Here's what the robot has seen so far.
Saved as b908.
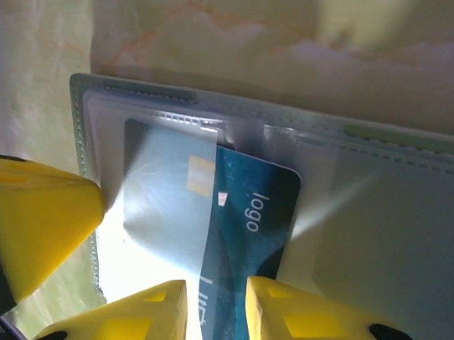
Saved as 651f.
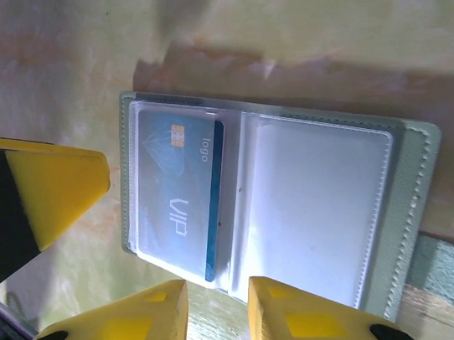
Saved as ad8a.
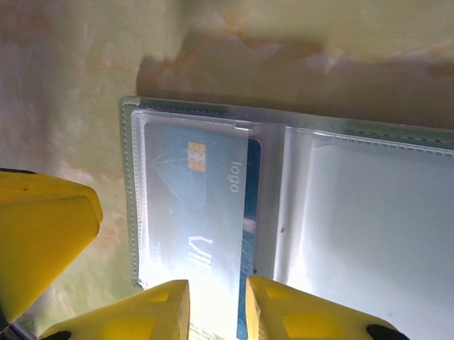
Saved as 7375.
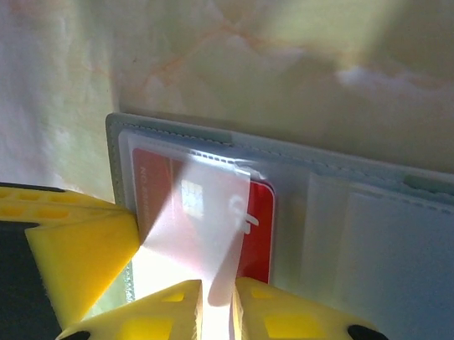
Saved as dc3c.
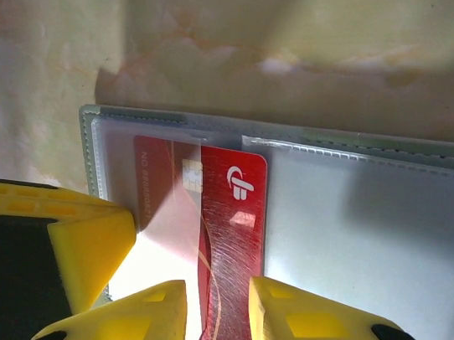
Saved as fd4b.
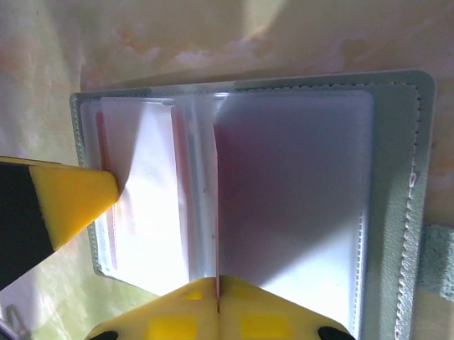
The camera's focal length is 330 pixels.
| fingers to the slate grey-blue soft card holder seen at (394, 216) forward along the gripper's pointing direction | 0.01 m. |
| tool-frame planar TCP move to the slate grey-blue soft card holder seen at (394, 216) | 0.05 m to the right; 0.02 m up. |
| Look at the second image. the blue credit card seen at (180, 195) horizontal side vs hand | Left. |
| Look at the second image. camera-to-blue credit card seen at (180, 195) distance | 0.17 m. |
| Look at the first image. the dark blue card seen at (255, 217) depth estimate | 0.09 m. |
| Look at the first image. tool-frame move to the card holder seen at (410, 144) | 0.04 m to the right; 0.05 m up; 0.01 m back. |
